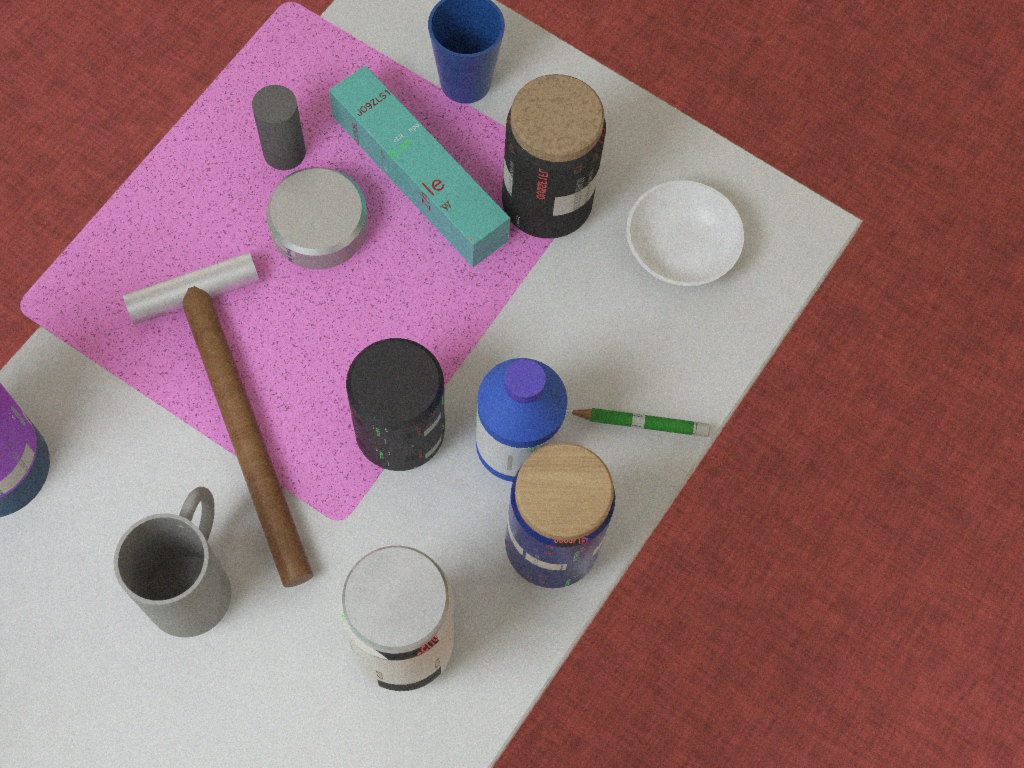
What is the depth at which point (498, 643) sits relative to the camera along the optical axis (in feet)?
3.72

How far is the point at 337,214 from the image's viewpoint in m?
1.23

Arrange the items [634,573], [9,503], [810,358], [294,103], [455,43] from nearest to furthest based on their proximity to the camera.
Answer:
[9,503]
[294,103]
[455,43]
[634,573]
[810,358]

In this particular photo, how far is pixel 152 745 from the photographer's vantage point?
1097 millimetres

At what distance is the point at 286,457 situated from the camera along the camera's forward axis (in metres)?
1.18

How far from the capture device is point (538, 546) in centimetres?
104.5

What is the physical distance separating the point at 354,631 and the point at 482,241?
0.38 meters

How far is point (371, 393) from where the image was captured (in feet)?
3.57

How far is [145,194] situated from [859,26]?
1.45m

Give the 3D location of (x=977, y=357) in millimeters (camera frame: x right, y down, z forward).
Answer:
(685, -39, 2135)

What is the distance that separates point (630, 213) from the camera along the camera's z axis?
1.25m

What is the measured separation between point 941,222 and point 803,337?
0.981 feet

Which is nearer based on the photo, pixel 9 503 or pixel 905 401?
pixel 9 503

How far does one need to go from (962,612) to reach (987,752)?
18.8 cm

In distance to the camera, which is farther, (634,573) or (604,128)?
(634,573)

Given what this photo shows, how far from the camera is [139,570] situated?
3.600 feet

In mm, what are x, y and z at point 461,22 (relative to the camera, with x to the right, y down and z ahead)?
(-45, -319, 1278)
